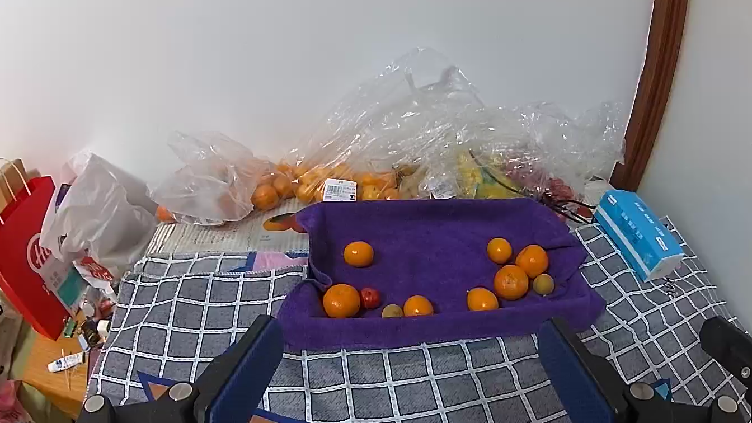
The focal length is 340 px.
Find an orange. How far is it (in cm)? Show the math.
Pixel: (511, 282)
Edges: (493, 282), (529, 282)
Size in the image = 529 - 493 = 36 px
Real size ≈ 4.3 cm
Distance from the camera = focal length · real size / size in the image = 340 · 4.3 / 36 = 40.6 cm
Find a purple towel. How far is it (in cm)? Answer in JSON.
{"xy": [434, 240], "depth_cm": 48.3}
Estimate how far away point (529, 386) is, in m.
0.316
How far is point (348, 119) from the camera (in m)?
0.496
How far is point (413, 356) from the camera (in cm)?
33.9
